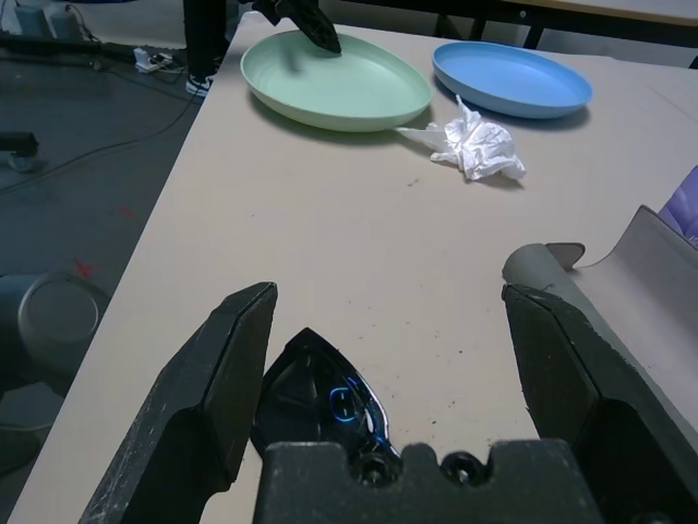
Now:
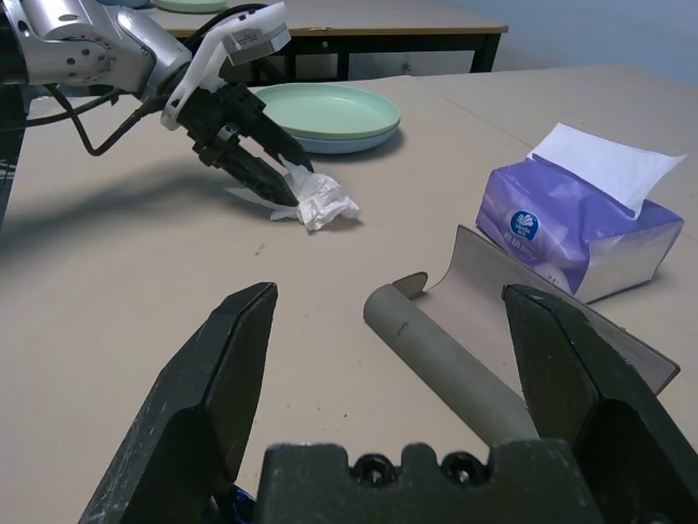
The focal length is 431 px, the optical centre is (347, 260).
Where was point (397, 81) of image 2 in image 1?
[596, 61]
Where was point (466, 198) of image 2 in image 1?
[647, 192]
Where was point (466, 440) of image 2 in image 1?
hidden
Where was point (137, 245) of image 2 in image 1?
[305, 150]
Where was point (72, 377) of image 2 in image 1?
[231, 238]
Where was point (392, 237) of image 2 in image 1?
[551, 208]
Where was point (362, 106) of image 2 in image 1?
[551, 76]
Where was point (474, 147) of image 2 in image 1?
[673, 145]
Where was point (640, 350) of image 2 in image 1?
out of view
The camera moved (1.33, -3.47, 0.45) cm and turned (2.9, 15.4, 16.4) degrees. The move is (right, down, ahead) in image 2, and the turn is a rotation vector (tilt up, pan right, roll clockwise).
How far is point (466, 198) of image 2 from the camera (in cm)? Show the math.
Match in image 1: (647, 192)
Lens distortion: small
With the camera's turn undone = (647, 192) rotated by (-2.9, -15.4, -16.4) degrees = (475, 165)
Disparity in y = 165 − 198 = -33 px
Pixels from centre = 165 − 260 = -95 px
Depth = (focal length × move down − pixels from centre × move ahead) ÷ disparity = (431 × (-3.47) − (-95) × 0.45) ÷ (-33) = (-1495.57 − (-42.75)) ÷ (-33) = -1452.82 ÷ (-33) = 44.0 cm
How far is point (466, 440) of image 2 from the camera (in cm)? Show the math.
Match in image 1: hidden, so can't triangulate
Depth by eye ≈ 22.5 cm
